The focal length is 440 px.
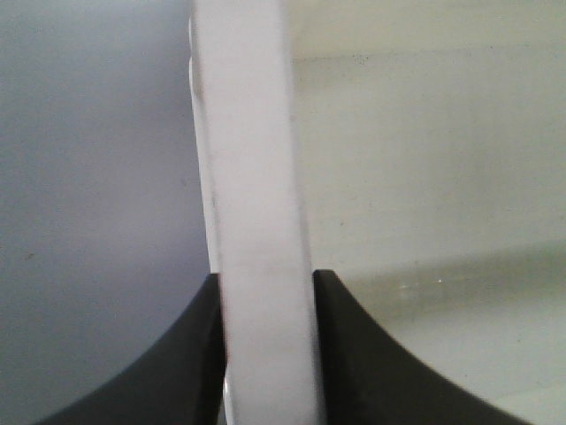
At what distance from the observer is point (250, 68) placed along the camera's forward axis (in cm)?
9.2

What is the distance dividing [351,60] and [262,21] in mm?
221

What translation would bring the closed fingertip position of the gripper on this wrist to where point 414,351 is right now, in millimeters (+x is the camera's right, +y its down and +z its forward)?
(93, 73, 170)

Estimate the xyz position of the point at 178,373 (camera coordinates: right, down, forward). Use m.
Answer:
(-0.016, 0.030, 0.074)

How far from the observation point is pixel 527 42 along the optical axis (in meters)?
0.327

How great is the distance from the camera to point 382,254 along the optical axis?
11.83 inches

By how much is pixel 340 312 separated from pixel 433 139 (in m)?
0.250

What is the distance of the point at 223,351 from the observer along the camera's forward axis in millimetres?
101

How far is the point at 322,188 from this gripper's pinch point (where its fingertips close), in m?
0.179

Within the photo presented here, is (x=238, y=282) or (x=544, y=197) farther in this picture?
(x=544, y=197)

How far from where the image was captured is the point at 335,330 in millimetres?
90

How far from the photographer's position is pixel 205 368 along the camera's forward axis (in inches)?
3.21

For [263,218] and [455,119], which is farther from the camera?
[455,119]

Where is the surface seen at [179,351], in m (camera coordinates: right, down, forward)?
(-0.017, 0.029, 0.081)

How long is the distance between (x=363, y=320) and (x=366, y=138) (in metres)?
0.226

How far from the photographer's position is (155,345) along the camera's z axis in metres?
0.084

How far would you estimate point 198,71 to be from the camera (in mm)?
92

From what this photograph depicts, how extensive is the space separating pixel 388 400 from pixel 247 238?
40mm

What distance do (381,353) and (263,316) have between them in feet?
0.079

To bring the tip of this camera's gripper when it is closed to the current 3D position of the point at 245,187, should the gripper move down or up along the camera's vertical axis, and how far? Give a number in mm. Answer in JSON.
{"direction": "up", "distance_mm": 31}

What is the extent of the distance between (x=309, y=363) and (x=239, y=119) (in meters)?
0.052

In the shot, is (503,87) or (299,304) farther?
(503,87)

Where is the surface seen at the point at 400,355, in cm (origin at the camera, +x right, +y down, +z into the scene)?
(2.3, 2.9, 8.0)

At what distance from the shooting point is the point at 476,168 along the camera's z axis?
320 mm

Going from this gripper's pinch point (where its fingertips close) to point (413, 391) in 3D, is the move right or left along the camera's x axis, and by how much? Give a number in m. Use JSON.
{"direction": "right", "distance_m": 0.021}
